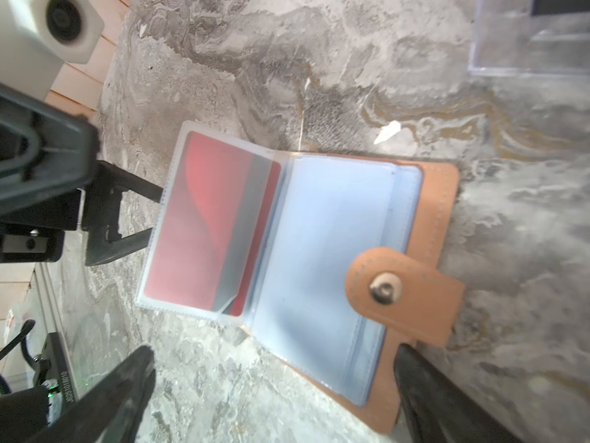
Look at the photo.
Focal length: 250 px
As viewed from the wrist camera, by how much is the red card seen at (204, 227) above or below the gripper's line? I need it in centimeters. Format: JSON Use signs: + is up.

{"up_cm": 2.7}

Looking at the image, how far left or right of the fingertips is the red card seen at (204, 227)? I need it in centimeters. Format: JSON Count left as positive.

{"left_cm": 3.8}

